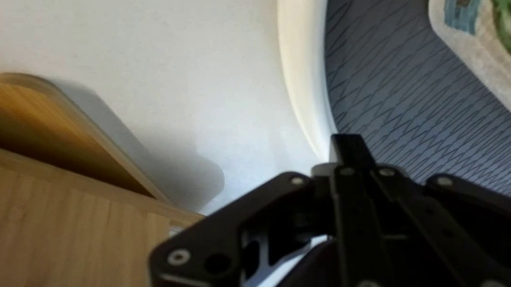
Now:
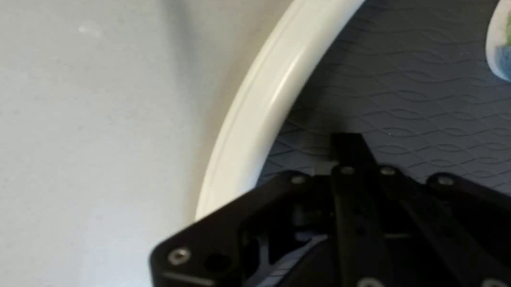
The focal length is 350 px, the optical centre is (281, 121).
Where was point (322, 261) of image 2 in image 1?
on the gripper
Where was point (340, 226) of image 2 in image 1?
on the gripper
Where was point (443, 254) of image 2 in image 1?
on the gripper
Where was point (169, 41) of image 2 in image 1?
out of view
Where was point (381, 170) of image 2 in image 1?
on the gripper
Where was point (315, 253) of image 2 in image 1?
on the gripper
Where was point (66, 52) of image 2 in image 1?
out of view
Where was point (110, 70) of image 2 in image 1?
out of view
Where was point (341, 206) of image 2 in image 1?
on the gripper
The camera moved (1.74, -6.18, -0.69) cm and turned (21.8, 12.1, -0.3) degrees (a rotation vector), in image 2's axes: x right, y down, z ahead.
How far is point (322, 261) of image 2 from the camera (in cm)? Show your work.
In image 1: it moves with the camera, so can't triangulate
Depth ≈ 8.7 cm
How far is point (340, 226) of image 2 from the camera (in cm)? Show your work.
In image 1: it moves with the camera, so can't triangulate
Depth ≈ 9.0 cm
